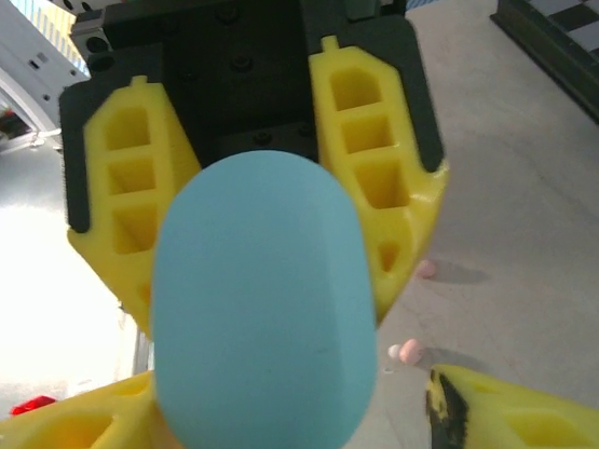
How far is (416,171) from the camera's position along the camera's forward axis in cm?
9.1

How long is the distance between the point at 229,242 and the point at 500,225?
0.37 m

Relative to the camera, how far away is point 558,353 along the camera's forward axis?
310mm

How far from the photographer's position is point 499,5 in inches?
21.23

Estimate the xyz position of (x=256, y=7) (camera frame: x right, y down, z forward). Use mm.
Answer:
(-11, -56, 110)

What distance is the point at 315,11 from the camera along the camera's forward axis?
0.10 metres

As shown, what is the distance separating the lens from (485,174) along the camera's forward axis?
0.42m

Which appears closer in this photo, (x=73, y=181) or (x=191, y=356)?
(x=191, y=356)

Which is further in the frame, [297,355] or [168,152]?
[168,152]

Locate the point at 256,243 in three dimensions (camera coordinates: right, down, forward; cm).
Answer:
(-0.8, 0.3, 7.5)

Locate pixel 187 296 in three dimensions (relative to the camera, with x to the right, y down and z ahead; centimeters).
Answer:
(-1.9, 1.2, 7.3)

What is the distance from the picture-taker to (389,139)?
0.10 meters

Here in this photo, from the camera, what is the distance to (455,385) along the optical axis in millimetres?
78

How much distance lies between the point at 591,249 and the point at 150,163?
37.6cm

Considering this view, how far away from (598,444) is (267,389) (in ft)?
0.16

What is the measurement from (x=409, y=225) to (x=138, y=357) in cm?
39.4

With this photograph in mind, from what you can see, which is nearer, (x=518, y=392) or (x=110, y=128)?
(x=518, y=392)

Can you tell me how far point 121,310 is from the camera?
0.46 meters

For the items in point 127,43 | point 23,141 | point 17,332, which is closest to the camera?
point 127,43

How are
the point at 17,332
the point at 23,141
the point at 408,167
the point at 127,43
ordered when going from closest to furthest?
1. the point at 408,167
2. the point at 127,43
3. the point at 17,332
4. the point at 23,141

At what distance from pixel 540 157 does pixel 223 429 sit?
0.44 metres

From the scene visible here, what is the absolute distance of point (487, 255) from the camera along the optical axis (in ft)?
1.22

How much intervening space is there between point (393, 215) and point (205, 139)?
0.08 metres
